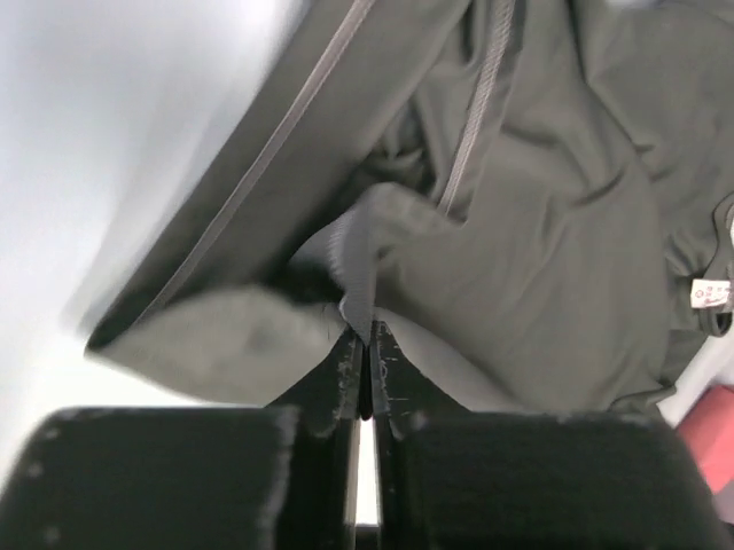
Which sits closer to the camera, the spot at column 330, row 196 or the spot at column 684, row 61, in this frame?
Answer: the spot at column 330, row 196
What's the camera depth reading for the spot at column 335, row 382?
Answer: 0.09 meters
Depth of the spot at column 494, row 285 from the viewer?
Answer: 0.28 meters
Estimate how far from the lens the spot at column 106, row 472 is.
Answer: 0.03 meters
If I'm looking through this camera, how far away is the spot at column 124, row 29?
Answer: 0.16 meters
Tell me how far into the scene the spot at column 416, row 402 sits, measured from the camera.
Answer: 0.08 meters
